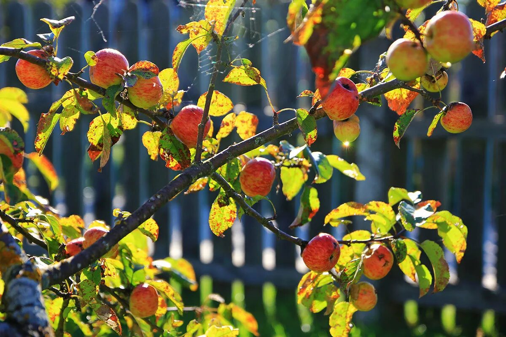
Please, the length of the green leaf located at (437, 264) in cm?
=> Approximately 6.8 cm
When you look at this photo, can you tell me which of the two, the orange-tinged leaf located at (45, 169) or the green leaf located at (437, 264), is positioned farther away from the camera that took it?
=> The orange-tinged leaf
